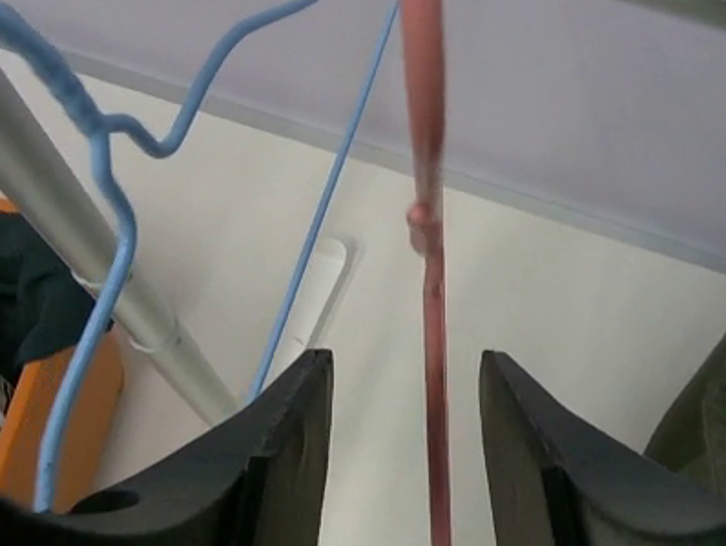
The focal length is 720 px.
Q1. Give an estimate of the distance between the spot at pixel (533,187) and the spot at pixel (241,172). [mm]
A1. 271

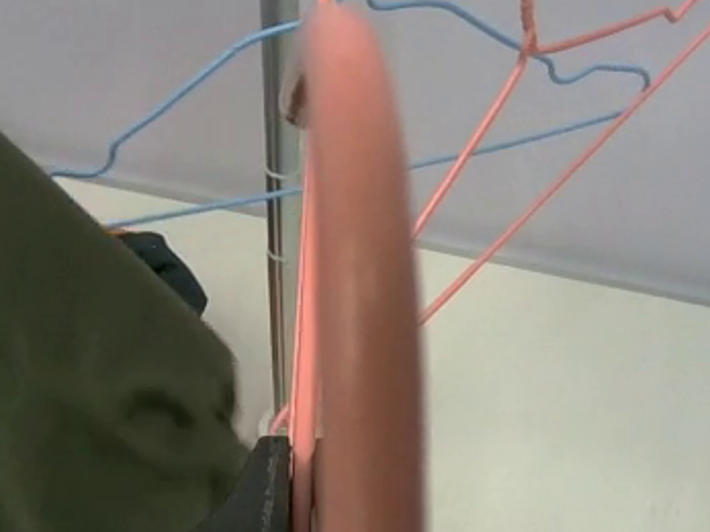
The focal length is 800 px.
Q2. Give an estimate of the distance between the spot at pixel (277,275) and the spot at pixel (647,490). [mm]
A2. 385

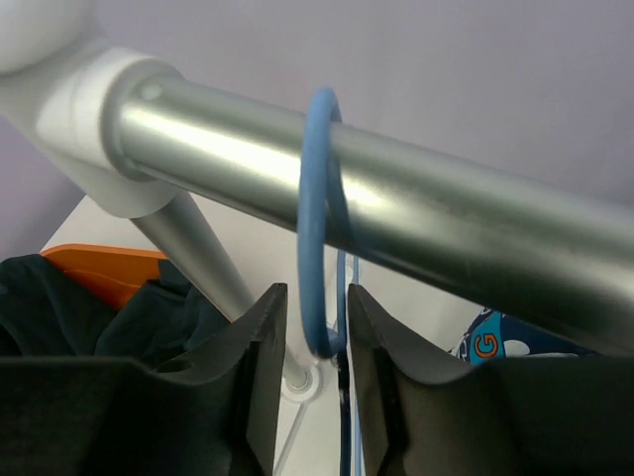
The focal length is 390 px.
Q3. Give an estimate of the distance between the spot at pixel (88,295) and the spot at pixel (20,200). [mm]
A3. 295

